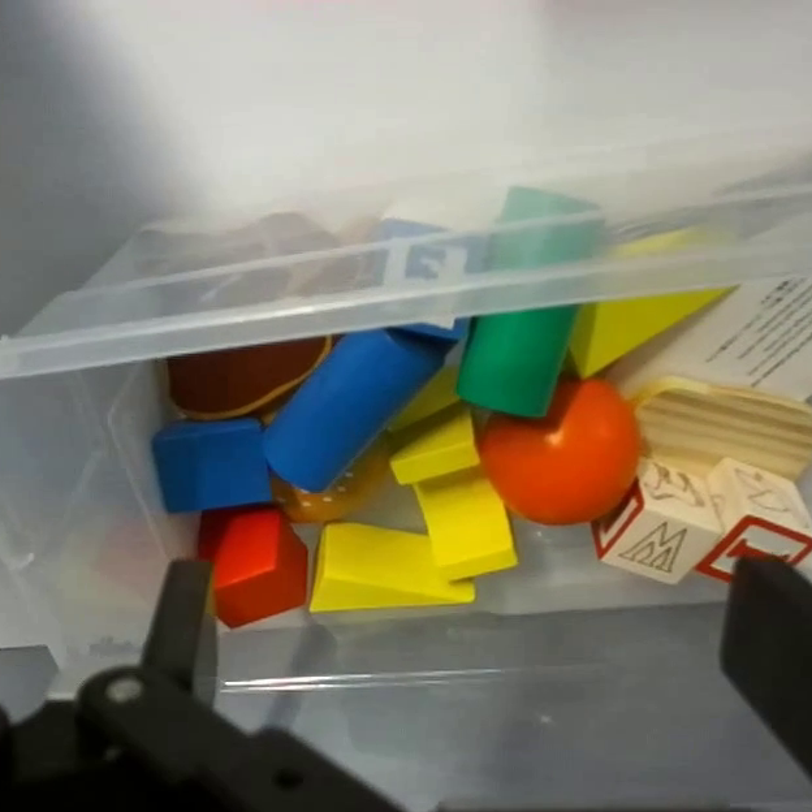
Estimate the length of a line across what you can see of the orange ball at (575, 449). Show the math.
Actual size ≈ 4.9 cm
Opposite edges: (500, 493), (635, 415)
Size in the image = √((635 − 500)² + (493 − 415)²) = 156 px
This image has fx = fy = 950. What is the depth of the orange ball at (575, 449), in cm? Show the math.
Depth = focal length × actual size / size in the image = 950 × 4.9 / 156 = 29.8 cm
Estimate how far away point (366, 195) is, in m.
0.30
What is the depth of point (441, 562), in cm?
35.1
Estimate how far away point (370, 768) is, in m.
0.37
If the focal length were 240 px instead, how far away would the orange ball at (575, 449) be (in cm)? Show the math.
Depth = focal length × actual size / size in the image = 240 × 4.9 / 156 = 7.5 cm
